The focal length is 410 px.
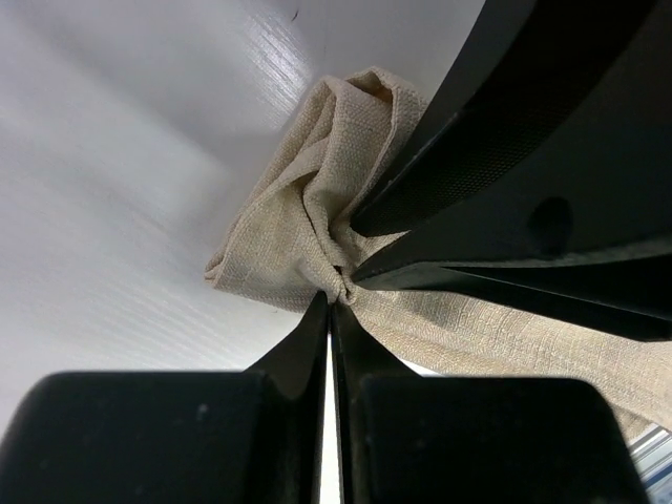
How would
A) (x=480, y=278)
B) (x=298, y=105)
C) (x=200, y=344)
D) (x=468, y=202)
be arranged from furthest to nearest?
(x=200, y=344) > (x=298, y=105) > (x=480, y=278) > (x=468, y=202)

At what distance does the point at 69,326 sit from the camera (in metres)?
0.14

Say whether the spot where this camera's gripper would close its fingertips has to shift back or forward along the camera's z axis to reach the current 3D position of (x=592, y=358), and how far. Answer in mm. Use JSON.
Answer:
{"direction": "forward", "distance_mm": 39}

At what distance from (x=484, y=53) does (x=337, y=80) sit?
0.05 metres

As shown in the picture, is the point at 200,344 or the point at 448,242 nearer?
the point at 448,242

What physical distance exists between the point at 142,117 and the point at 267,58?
39 millimetres

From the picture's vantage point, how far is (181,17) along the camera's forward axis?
0.11 metres

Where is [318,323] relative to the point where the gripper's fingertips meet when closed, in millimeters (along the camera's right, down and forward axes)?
(-2, 1, -37)

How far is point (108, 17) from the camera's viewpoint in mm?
103

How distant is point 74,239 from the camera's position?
0.421 ft

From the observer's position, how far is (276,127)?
12.6 centimetres

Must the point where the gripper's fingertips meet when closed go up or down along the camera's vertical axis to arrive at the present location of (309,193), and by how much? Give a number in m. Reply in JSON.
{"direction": "up", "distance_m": 0.036}

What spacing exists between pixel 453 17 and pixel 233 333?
5.21 inches

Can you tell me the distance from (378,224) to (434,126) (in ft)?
0.14

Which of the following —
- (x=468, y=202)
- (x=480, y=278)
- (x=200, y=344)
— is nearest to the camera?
(x=468, y=202)

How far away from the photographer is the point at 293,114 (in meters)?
0.12

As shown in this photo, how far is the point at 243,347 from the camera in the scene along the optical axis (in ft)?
0.54

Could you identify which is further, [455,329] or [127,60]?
[455,329]

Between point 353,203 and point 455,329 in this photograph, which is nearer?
point 353,203

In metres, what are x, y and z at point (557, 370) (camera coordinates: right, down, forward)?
(0.102, 0.054, 0.190)

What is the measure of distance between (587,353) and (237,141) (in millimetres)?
176

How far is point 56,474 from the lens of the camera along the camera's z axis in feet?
0.10

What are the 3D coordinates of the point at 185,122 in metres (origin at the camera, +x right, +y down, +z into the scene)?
(-0.044, -0.038, 0.119)

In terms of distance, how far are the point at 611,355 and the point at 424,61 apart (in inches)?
6.31

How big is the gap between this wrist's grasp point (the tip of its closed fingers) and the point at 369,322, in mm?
20

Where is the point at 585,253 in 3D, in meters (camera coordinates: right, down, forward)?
(0.028, 0.000, 0.047)

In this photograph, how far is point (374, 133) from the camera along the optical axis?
0.379 feet
